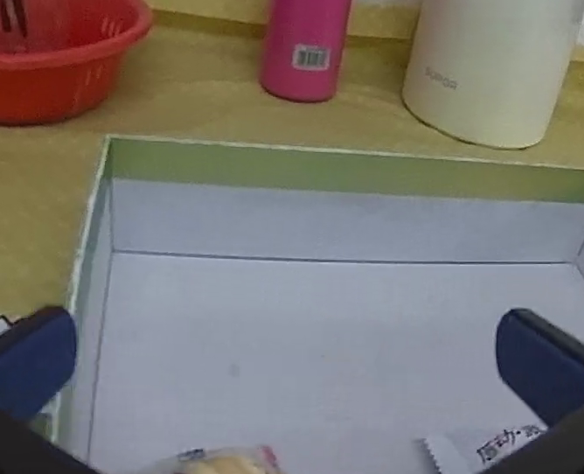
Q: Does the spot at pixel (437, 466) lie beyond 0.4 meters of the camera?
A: no
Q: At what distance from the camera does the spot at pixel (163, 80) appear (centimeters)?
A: 50.5 centimeters
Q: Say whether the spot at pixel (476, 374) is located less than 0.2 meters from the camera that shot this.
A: no
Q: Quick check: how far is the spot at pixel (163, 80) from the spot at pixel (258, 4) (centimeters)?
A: 10.8 centimeters
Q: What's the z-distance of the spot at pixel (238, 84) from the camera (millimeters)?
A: 523 millimeters
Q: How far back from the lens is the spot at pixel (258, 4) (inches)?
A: 21.0 inches
